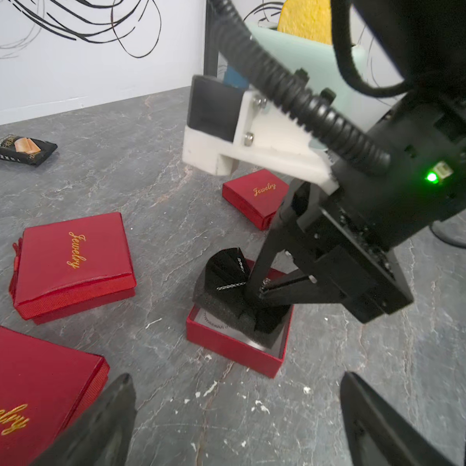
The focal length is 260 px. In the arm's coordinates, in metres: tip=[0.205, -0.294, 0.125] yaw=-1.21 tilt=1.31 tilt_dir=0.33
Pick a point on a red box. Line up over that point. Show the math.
Red box: at (72, 263)
Spot straight below the gripper: (211, 457)
Gap right in the picture ~ -0.131 m
Gap up in the picture ~ 0.115 m
Picture right, in the arm's axes = (cos(yaw), sin(yaw)) = (cos(-1.21), sin(-1.21)) = (0.353, -0.936)
Picture up, in the arm's axes = (-sin(yaw), cos(yaw)) = (0.936, 0.353)
Move = gap right * picture right + gap up * picture up = -0.131 * (0.353, -0.936) + 0.115 * (0.936, 0.353) = (0.061, 0.163) m
Goal = tip + move = (0.205, -0.294) + (0.061, 0.163) = (0.266, -0.131) m
Length of the move = sqrt(0.061**2 + 0.163**2) = 0.174 m
Lined up already (within 0.02 m)? 0.174 >= 0.02, so no
